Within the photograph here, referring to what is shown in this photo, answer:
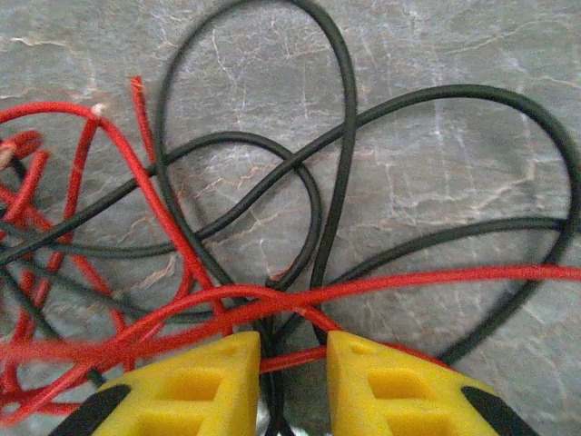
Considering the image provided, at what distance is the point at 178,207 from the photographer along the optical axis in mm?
107

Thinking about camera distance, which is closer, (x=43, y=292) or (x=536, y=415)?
(x=536, y=415)

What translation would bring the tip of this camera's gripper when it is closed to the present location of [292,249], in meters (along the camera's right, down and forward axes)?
(-0.001, -0.025, 0.011)

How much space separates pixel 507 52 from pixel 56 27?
148 mm

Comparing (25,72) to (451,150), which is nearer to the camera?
(451,150)

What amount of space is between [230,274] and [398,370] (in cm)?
5.7

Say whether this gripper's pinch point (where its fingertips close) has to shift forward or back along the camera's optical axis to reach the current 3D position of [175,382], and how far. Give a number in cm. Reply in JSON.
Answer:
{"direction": "back", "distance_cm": 2.3}

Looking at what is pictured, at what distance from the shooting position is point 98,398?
0.061m

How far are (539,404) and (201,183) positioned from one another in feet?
0.363

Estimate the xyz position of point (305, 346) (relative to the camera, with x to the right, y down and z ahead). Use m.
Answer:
(0.003, 0.038, 0.103)

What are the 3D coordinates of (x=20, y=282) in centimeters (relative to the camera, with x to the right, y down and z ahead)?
(-9.7, 2.4, 12.5)

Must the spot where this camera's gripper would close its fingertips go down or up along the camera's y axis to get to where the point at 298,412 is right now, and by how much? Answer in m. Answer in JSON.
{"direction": "down", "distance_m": 0.022}

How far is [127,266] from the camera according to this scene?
11.6 cm

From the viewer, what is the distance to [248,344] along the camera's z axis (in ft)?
0.267

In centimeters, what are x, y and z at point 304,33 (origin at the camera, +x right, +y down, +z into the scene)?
(0.3, -5.5, 10.7)

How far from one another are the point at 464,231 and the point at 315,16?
75 mm

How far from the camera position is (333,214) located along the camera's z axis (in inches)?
3.93

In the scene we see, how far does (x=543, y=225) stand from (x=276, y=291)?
0.231 ft

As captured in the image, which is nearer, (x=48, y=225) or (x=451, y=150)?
(x=451, y=150)

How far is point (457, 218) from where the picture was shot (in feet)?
0.313

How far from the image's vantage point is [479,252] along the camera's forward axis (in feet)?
0.308

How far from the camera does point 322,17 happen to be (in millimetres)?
105

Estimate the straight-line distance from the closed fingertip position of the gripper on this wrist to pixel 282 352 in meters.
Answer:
0.012

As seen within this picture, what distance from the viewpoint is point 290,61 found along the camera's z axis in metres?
0.107

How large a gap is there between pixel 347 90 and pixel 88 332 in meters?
0.115
